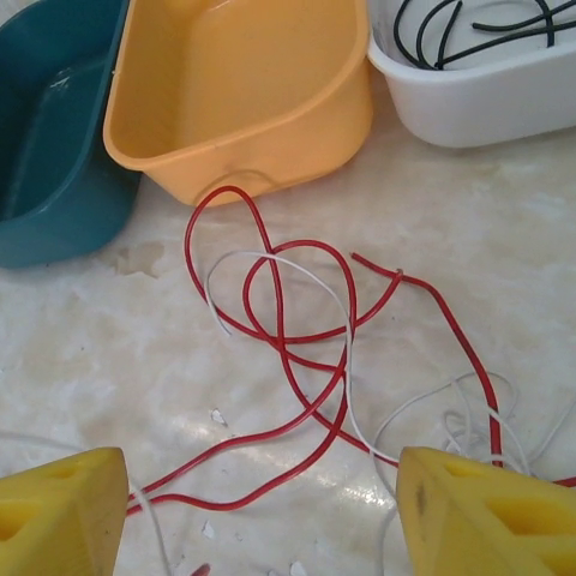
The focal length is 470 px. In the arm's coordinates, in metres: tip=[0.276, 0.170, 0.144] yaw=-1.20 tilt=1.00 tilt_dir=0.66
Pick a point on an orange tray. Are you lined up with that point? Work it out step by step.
Orange tray: at (241, 93)
Where the gripper would land if it went straight down: (387, 510)
Gap right in the image: about -0.065 m
Gap up in the image: about 0.279 m
Image right, in the arm's axes = (cos(yaw), sin(yaw)) = (cos(-1.20), sin(-1.20)) = (0.362, -0.932)
Image up, in the arm's axes = (-sin(yaw), cos(yaw)) = (0.932, 0.362)
Move = gap right * image right + gap up * image up = -0.065 * (0.362, -0.932) + 0.279 * (0.932, 0.362) = (0.236, 0.162) m
New position = tip + move = (0.276, 0.170) + (0.236, 0.162) = (0.512, 0.332) m
Length of the move = sqrt(0.236^2 + 0.162^2) = 0.286 m
Lined up (within 0.02 m)? 0.286 >= 0.02, so no
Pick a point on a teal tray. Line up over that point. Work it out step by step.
Teal tray: at (23, 189)
Where the gripper would land if it went straight down: (387, 510)
Gap right in the image: about -0.273 m
Gap up in the image: about 0.259 m
Image right, in the arm's axes = (cos(yaw), sin(yaw)) = (cos(-1.20), sin(-1.20)) = (0.362, -0.932)
Image up, in the arm's axes = (-sin(yaw), cos(yaw)) = (0.932, 0.362)
Move = gap right * image right + gap up * image up = -0.273 * (0.362, -0.932) + 0.259 * (0.932, 0.362) = (0.143, 0.348) m
New position = tip + move = (0.276, 0.170) + (0.143, 0.348) = (0.419, 0.518) m
Length of the move = sqrt(0.143^2 + 0.348^2) = 0.376 m
Lined up before moving (within 0.02 m)? 0.376 >= 0.02, so no
